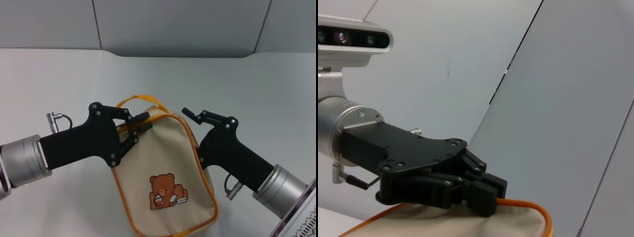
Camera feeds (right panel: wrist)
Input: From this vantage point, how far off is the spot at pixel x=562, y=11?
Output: ~84.6 centimetres.
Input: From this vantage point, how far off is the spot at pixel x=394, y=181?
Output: ~18.6 centimetres.
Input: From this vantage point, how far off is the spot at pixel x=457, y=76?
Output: ~83.7 centimetres.
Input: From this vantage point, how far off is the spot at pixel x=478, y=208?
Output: ~19.1 centimetres.
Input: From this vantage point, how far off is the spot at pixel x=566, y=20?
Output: ~81.6 centimetres.
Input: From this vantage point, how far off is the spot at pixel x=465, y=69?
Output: ~84.6 centimetres.
